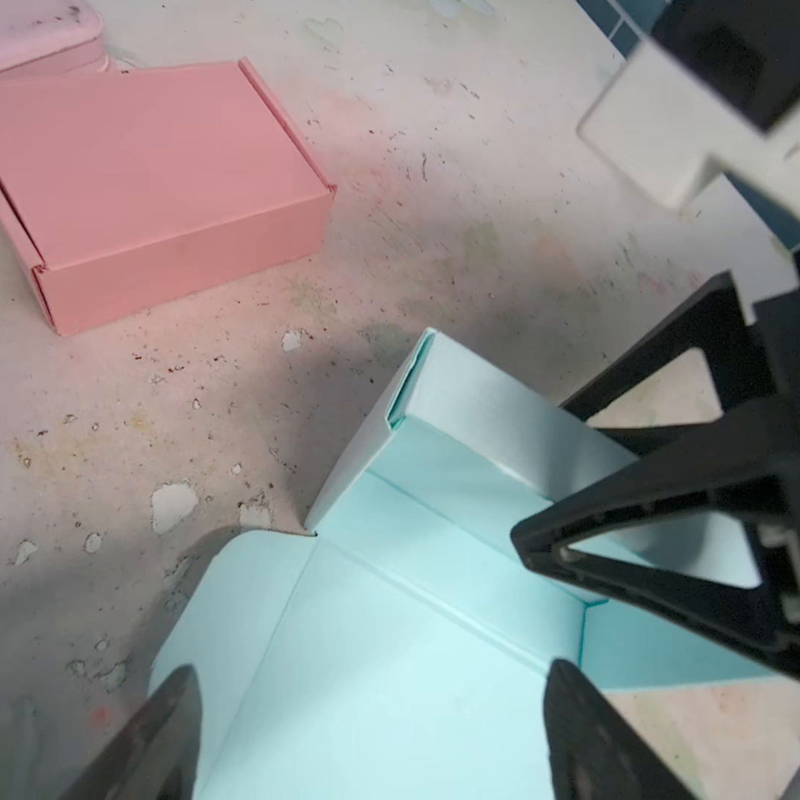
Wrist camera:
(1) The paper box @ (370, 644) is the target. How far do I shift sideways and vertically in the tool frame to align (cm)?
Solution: Move the gripper 0.3 centimeters right and 9.9 centimeters down.
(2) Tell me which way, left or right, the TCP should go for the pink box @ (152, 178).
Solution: Easy: left.
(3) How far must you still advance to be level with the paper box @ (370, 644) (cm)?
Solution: About 8.8 centimeters.
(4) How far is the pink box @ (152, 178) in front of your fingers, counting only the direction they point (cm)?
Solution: Something like 19.5 centimeters.
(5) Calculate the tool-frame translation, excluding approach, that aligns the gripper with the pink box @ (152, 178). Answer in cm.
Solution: The sideways and vertical offset from the gripper's axis to the pink box @ (152, 178) is 9.9 centimeters left and 6.8 centimeters up.
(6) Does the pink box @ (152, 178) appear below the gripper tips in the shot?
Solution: No.
